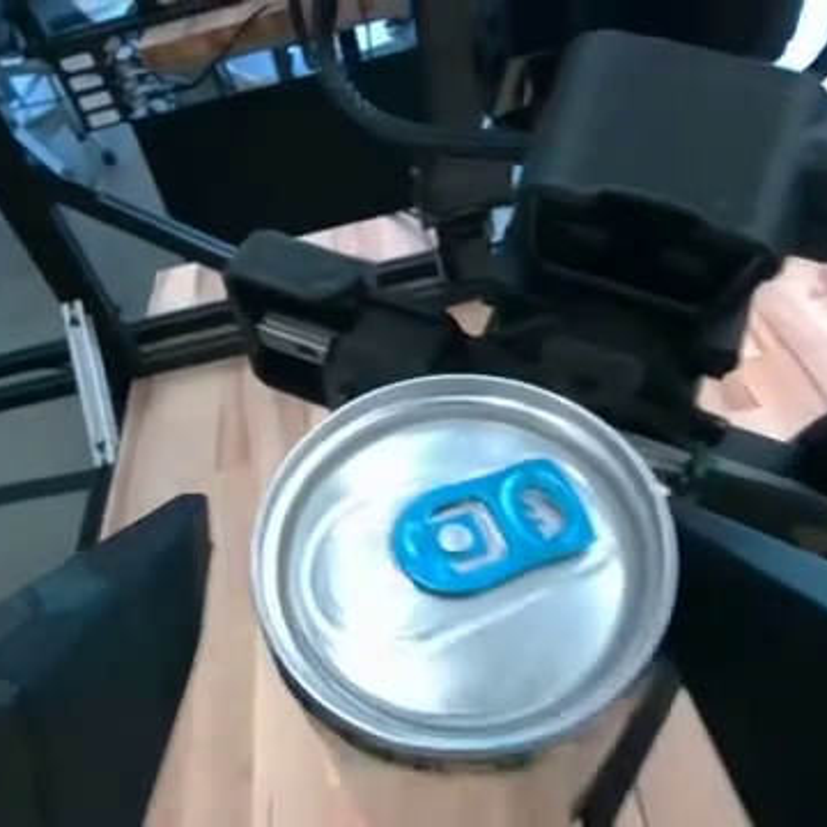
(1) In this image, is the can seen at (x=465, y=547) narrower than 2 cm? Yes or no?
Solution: No
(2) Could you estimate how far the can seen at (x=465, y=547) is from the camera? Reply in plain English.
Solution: I'd estimate 9.2 cm.
